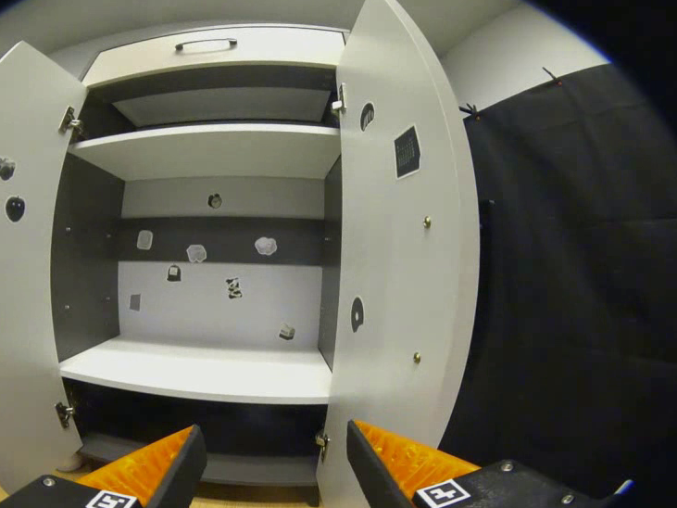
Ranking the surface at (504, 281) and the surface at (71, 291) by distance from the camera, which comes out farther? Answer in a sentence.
The surface at (504, 281) is more distant.
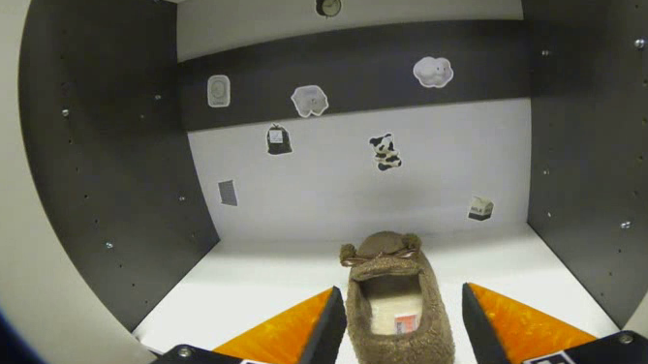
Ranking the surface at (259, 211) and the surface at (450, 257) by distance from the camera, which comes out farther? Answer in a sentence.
The surface at (259, 211) is more distant.
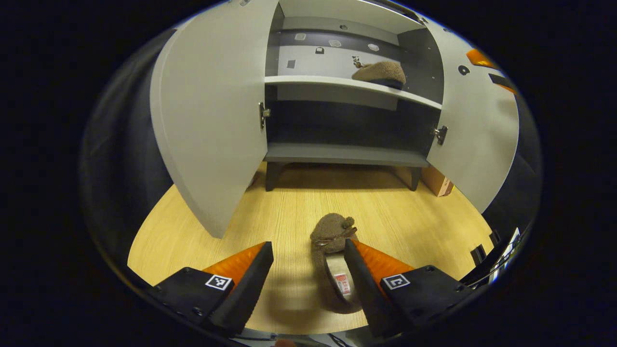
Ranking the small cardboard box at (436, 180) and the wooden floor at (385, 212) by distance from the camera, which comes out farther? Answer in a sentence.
The small cardboard box is more distant.
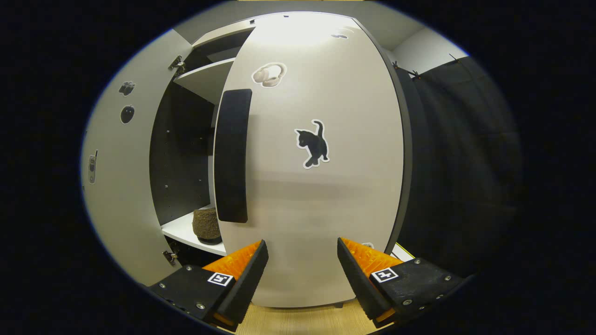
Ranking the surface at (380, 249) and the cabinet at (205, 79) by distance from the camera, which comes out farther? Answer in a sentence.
The cabinet at (205, 79) is more distant.
